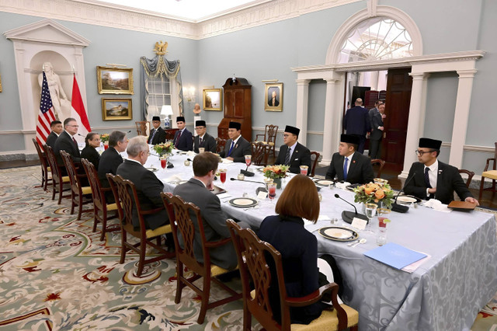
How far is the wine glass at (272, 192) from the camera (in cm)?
326.8
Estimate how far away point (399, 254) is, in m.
2.068
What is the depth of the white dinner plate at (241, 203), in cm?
315.2
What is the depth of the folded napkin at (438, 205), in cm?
301.6
